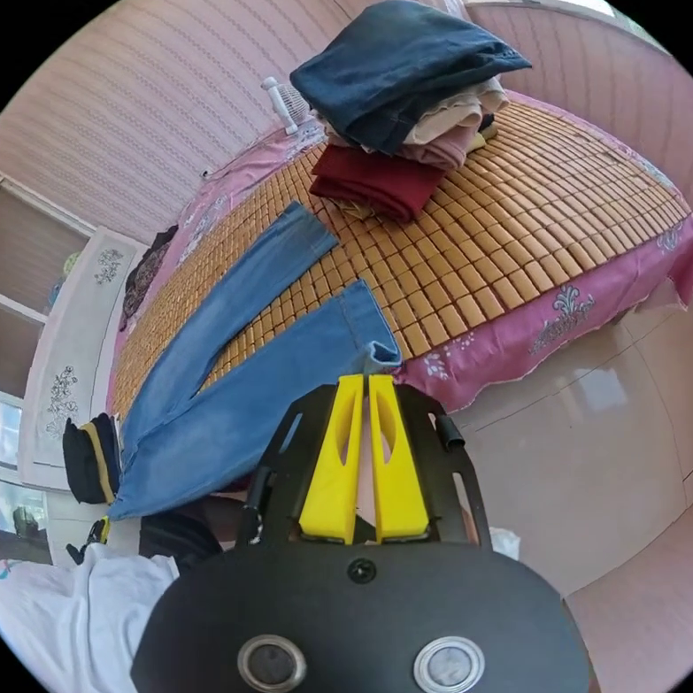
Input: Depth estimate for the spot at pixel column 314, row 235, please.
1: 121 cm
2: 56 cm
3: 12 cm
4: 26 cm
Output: 2
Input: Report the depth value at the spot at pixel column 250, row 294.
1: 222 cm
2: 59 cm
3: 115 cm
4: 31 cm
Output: 2
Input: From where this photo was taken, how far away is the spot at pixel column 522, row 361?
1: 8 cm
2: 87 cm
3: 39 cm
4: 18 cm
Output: 3
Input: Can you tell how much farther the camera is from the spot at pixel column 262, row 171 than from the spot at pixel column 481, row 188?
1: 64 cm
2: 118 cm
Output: 1
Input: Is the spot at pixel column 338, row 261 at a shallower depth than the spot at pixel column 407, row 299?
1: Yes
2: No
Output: 2
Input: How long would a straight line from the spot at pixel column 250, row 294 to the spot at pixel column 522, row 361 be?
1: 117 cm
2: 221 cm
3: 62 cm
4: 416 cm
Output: 3
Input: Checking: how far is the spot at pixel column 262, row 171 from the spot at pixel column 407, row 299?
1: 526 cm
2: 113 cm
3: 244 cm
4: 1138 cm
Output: 2
